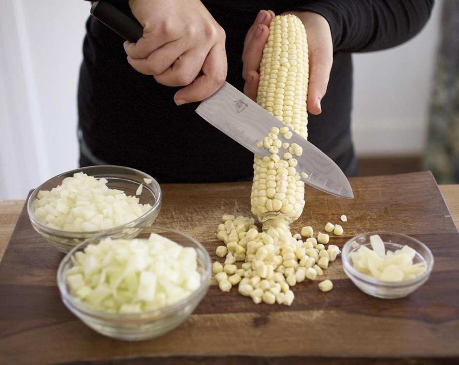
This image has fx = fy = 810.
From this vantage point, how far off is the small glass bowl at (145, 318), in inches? 23.0
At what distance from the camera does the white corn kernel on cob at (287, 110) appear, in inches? 29.2
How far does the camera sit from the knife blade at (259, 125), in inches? 29.0
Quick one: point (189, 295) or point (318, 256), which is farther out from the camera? point (318, 256)
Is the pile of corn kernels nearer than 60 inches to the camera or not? yes
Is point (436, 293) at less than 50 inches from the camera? yes
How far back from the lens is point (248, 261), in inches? 27.1
